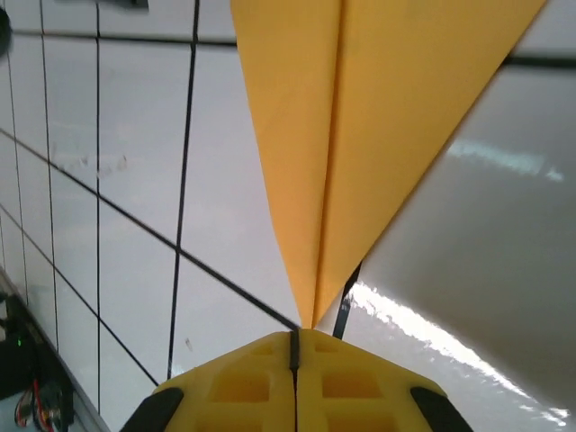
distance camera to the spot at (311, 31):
4.5 inches
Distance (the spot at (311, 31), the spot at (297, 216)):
2.4 inches
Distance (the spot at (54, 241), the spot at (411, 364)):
13.1 inches
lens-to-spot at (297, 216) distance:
5.0 inches
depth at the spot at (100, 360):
11.3 inches
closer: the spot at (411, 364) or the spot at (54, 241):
the spot at (411, 364)
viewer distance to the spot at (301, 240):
5.1 inches
